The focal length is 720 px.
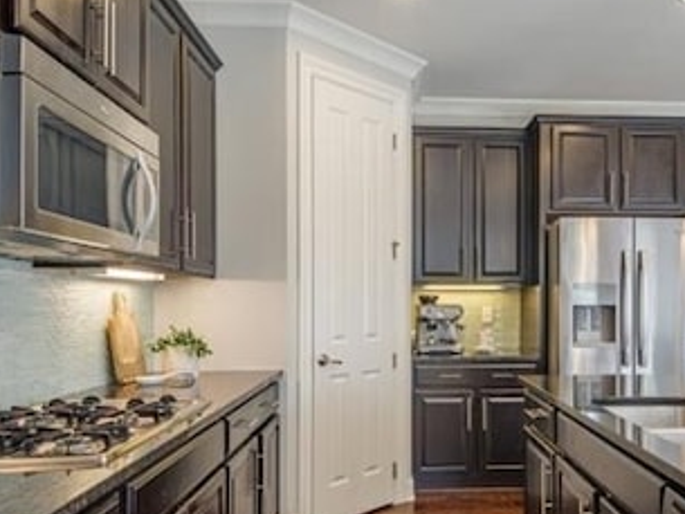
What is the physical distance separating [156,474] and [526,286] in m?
3.93

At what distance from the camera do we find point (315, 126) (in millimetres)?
4043

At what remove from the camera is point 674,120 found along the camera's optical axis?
506cm

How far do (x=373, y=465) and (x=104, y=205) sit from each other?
2691mm

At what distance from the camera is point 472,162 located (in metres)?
5.28

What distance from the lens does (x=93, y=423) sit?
2021 mm

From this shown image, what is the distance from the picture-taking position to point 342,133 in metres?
4.20

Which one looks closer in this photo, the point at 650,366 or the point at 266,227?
the point at 266,227

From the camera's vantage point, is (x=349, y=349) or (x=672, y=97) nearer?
(x=349, y=349)

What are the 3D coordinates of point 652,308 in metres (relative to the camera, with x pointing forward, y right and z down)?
(4.62, 2.07, 0.34)

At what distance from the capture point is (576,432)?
7.48 ft

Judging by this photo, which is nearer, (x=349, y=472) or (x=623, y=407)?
(x=623, y=407)

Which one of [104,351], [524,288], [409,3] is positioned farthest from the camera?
[524,288]

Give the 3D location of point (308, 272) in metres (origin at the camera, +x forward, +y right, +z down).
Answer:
(3.93, -0.17, 0.09)

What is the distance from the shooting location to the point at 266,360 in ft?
12.5

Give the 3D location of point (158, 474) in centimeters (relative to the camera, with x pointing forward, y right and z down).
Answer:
(181, -45, 54)

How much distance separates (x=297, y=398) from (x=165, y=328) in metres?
0.76

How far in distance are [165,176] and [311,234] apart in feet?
3.57

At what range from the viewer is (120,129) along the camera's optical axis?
217 cm

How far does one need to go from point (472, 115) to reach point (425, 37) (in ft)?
4.47

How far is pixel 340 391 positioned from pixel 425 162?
1980 millimetres

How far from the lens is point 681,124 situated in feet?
16.6

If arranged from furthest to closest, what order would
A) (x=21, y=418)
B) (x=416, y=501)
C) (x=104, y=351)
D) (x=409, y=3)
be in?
(x=416, y=501)
(x=409, y=3)
(x=104, y=351)
(x=21, y=418)
